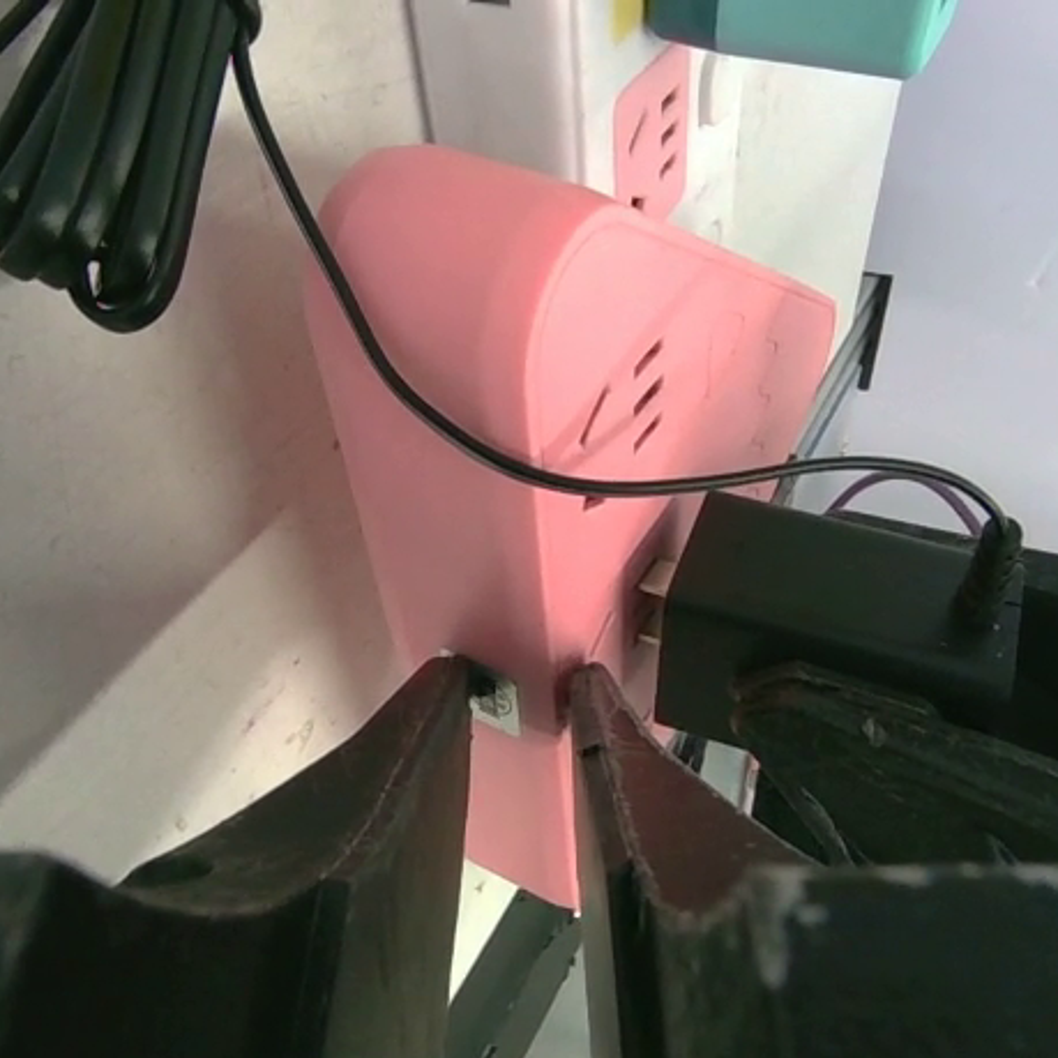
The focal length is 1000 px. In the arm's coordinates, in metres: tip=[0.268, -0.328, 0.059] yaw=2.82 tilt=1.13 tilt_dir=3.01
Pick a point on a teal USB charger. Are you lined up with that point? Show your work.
Teal USB charger: pixel (886, 51)
Spot straight below the gripper: (518, 678)
Gap right in the picture ≈ 0.069 m
Gap up in the picture ≈ 0.074 m
Picture right, in the arm's axes = (cos(yaw), sin(yaw)) = (cos(2.82), sin(2.82)) = (-0.949, 0.316)
Picture up, in the arm's axes = (-sin(yaw), cos(yaw)) = (-0.316, -0.949)
Move = gap right · picture right + gap up · picture up = 0.069 · (-0.949, 0.316) + 0.074 · (-0.316, -0.949) = (-0.089, -0.048) m
Target = tip + move = (0.268, -0.328) + (-0.089, -0.048) = (0.179, -0.376) m
Distance to move = √((-0.089)² + (-0.048)²) = 0.101 m
Lined up (within 0.02 m)? 0.101 ≥ 0.02, so no
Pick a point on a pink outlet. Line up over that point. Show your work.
Pink outlet: pixel (648, 114)
Spot straight below the gripper: (518, 678)
Gap right in the picture ≈ 0.083 m
Gap up in the picture ≈ 0.056 m
Picture right, in the arm's axes = (cos(yaw), sin(yaw)) = (cos(2.82), sin(2.82)) = (-0.949, 0.316)
Picture up, in the arm's axes = (-sin(yaw), cos(yaw)) = (-0.316, -0.949)
Move = gap right · picture right + gap up · picture up = 0.083 · (-0.949, 0.316) + 0.056 · (-0.316, -0.949) = (-0.096, -0.027) m
Target = tip + move = (0.268, -0.328) + (-0.096, -0.027) = (0.172, -0.355) m
Distance to move = √((-0.096)² + (-0.027)²) = 0.100 m
Lined up already (within 0.02 m)? 0.100 ≥ 0.02, so no
